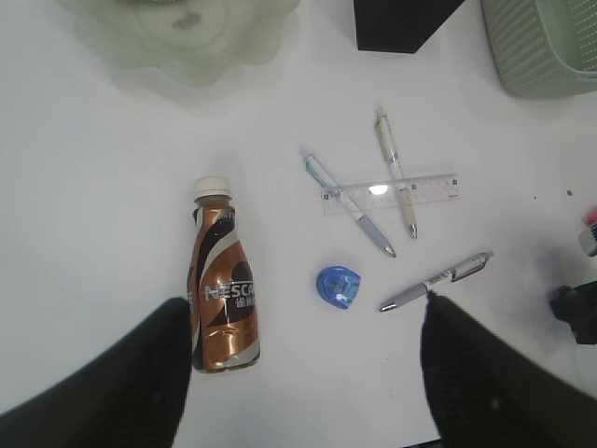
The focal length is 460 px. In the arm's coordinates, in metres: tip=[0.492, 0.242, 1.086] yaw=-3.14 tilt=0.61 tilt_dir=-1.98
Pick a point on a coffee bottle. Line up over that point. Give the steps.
Coffee bottle: at (222, 281)
Spot straight below the gripper: (214, 304)
Offset right in the image ~ 0.006 m
Offset up in the image ~ 0.019 m
Image right, in the arm's axes = (cos(yaw), sin(yaw)) = (cos(-3.14), sin(-3.14)) = (-1.000, -0.002)
Image up, in the arm's axes = (-sin(yaw), cos(yaw)) = (0.002, -1.000)
Move = offset right * image right + offset up * image up = 0.006 * (-1.000, -0.002) + 0.019 * (0.002, -1.000) = (-0.006, -0.019) m
Goal = tip + move = (0.492, 0.242) + (-0.006, -0.019) = (0.486, 0.223) m
Distance to move = sqrt((-0.006)**2 + (-0.019)**2) = 0.01992 m
Lined up to begin with (within 0.02 m)? 0.01992 < 0.02, so yes
